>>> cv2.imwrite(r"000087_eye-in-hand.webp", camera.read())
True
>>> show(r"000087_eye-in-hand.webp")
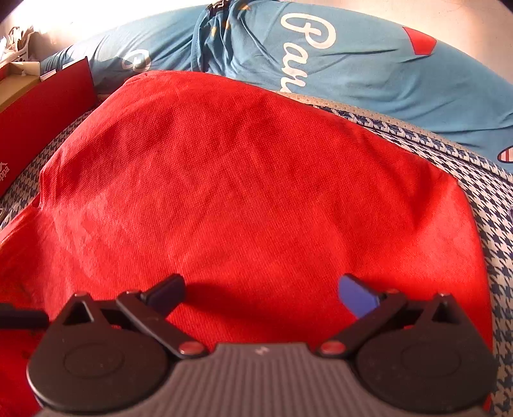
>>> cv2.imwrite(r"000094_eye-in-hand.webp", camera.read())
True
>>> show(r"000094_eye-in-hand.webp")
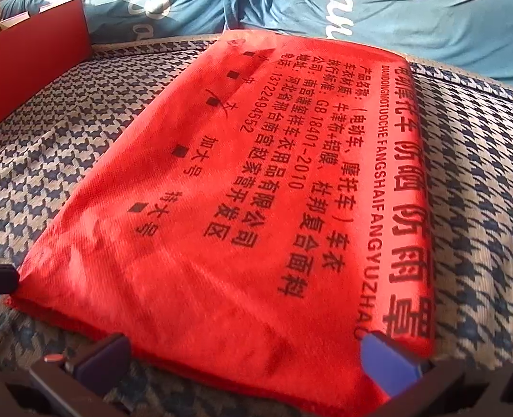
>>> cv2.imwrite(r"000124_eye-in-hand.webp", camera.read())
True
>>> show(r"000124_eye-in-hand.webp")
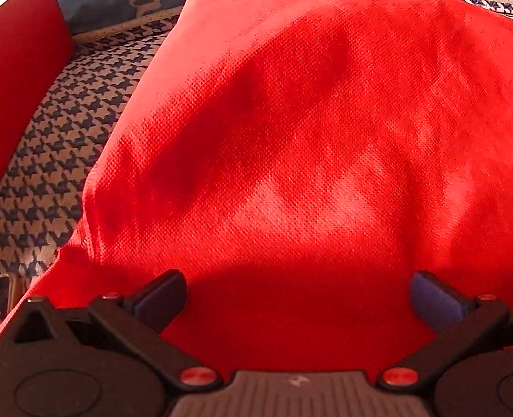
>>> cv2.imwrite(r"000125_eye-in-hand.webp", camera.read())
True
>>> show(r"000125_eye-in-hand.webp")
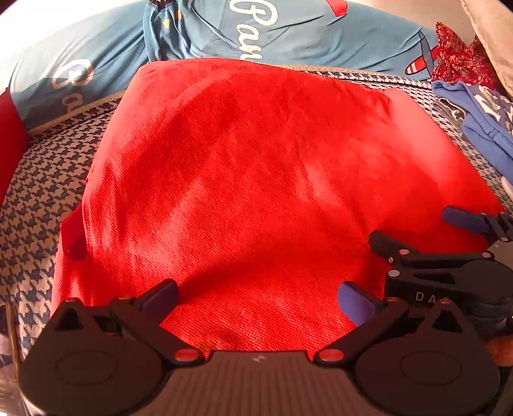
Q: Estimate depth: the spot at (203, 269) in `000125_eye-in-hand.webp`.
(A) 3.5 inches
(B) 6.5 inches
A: B
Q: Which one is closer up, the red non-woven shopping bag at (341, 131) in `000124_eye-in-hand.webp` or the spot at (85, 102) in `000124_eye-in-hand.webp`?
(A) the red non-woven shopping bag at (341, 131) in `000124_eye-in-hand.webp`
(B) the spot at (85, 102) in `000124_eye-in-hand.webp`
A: A
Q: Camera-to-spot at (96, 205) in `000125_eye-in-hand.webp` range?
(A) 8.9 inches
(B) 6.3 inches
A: B
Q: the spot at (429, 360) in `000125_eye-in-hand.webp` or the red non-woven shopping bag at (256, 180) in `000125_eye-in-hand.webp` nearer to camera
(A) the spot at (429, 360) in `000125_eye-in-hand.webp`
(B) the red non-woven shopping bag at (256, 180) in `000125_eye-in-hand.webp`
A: A
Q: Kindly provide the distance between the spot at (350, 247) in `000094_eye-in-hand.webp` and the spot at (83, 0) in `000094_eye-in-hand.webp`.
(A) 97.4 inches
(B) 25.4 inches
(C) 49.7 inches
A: B
